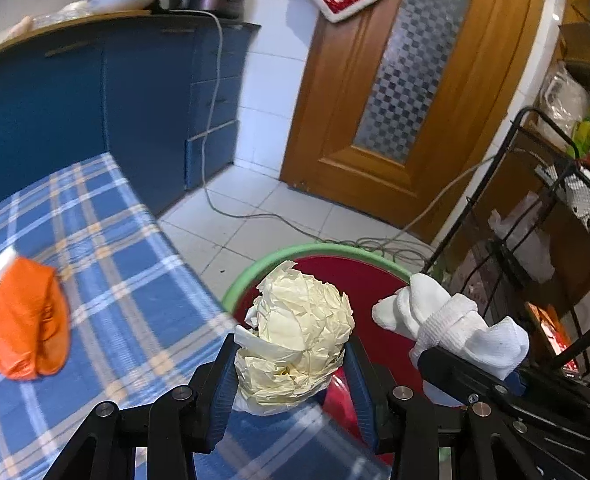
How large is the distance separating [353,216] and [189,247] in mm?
786

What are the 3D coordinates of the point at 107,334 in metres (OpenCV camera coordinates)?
(-0.126, 0.059, 0.141)

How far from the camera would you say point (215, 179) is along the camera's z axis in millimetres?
1315

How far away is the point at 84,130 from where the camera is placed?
0.502m

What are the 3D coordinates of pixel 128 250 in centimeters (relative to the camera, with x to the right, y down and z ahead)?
(-14.0, 0.5, 19.7)

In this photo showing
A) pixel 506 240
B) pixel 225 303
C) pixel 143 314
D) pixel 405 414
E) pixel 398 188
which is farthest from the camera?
pixel 398 188

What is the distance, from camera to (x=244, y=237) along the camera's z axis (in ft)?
3.466

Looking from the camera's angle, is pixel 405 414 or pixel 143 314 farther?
pixel 143 314

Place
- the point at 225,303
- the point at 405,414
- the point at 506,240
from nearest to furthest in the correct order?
the point at 405,414 → the point at 225,303 → the point at 506,240

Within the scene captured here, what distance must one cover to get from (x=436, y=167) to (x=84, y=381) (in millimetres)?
1309

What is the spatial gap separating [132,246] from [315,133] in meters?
1.089

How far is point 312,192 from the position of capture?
1.343 m

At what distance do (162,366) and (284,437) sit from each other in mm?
84

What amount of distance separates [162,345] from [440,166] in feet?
4.109

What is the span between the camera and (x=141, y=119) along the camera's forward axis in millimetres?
695

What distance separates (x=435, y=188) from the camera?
3.724ft

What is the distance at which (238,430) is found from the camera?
11.9cm

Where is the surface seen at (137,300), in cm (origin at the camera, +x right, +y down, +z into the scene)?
(-11.3, 4.0, 16.7)

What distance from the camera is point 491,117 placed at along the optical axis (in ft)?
2.792

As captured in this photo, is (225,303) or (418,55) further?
(418,55)

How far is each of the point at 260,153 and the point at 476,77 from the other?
3.680 ft

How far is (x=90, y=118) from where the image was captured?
50.2 cm

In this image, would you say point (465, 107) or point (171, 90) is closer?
point (171, 90)
